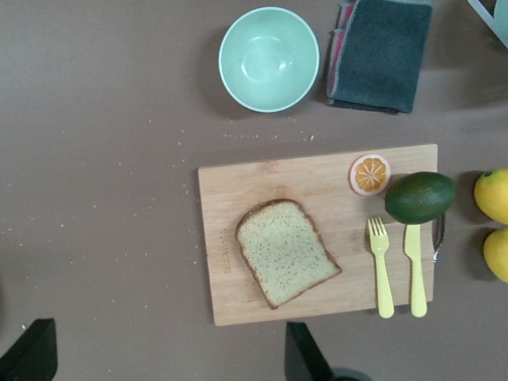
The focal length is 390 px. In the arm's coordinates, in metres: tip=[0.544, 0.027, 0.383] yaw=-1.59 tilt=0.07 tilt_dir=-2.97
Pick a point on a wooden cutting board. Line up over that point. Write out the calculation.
Wooden cutting board: at (314, 181)
Spot straight below the gripper: (185, 180)
Offset right in the image ≈ 0.177 m
Offset up in the image ≈ -0.003 m
Image right, in the arm's axes = (cos(yaw), sin(yaw)) = (cos(-1.59), sin(-1.59)) = (-0.019, -1.000)
Image up, in the arm's axes = (-sin(yaw), cos(yaw)) = (1.000, -0.019)
Move = offset right · image right + offset up · image up = 0.177 · (-0.019, -1.000) + (-0.003) · (1.000, -0.019) = (-0.006, -0.177) m
Target = tip + move = (0.544, 0.027) + (-0.006, -0.177) = (0.538, -0.150) m
Distance to move = √((-0.006)² + (-0.177)²) = 0.177 m
Lined up to begin with (within 0.02 m)? 0.177 ≥ 0.02, so no
